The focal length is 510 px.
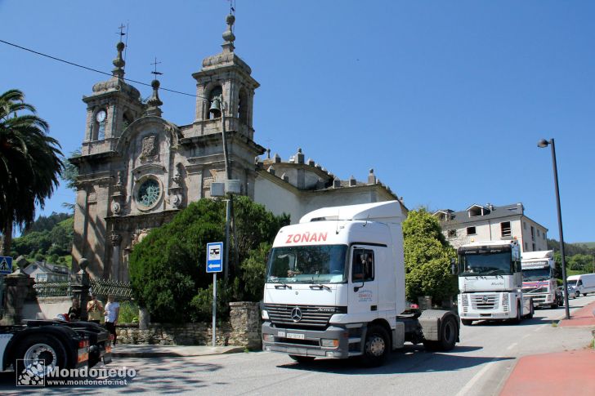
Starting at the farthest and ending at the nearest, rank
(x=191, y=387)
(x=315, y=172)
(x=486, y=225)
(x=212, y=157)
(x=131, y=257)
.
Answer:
(x=486, y=225) → (x=315, y=172) → (x=212, y=157) → (x=131, y=257) → (x=191, y=387)

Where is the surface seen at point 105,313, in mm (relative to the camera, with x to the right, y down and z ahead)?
(-5512, 3314, 14617)

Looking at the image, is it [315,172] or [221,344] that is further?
[315,172]

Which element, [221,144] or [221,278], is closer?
[221,278]

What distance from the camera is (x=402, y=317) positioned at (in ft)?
39.1

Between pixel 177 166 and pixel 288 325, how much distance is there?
2242 centimetres

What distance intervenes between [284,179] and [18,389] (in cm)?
3170

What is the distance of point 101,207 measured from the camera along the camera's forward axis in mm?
33188

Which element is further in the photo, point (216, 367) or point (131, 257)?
point (131, 257)

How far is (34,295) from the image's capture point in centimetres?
2023

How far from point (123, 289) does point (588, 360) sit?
19683 mm

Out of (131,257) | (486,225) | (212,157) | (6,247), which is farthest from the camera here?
(486,225)

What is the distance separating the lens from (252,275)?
16.2 meters

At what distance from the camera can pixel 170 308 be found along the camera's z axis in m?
15.7

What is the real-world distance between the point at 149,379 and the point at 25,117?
18942 millimetres

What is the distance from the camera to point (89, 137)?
3503 centimetres

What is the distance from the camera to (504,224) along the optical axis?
6700 centimetres

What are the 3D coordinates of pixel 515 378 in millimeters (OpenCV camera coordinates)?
(3649, 3026, 8516)

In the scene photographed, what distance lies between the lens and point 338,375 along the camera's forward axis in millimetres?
9594

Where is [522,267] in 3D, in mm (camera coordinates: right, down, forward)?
(13326, 4111, 30078)

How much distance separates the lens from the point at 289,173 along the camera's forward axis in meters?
42.9

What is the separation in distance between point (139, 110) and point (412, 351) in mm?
29380

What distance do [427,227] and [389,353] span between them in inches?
746
